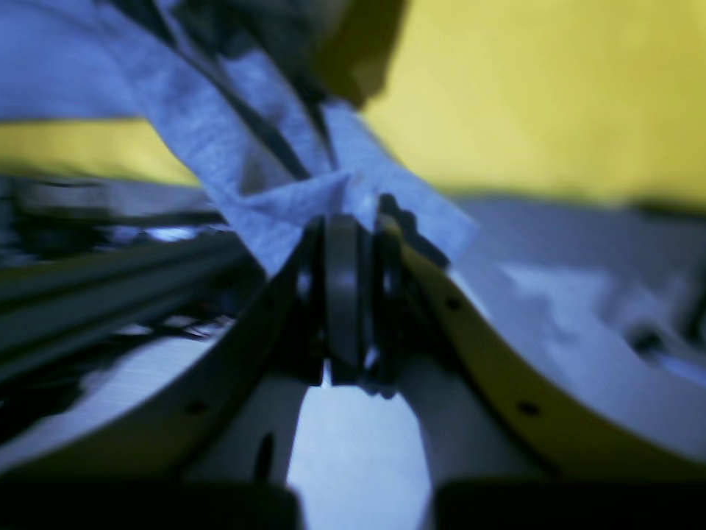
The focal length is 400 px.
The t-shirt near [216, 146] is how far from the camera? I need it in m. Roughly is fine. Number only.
0.16

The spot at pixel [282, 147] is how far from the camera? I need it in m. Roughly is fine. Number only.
0.17

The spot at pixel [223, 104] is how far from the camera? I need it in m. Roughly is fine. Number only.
0.16

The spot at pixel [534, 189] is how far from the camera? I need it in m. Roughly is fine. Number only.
0.19

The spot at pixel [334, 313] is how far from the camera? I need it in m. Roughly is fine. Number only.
0.09

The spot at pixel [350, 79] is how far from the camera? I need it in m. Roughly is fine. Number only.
0.19

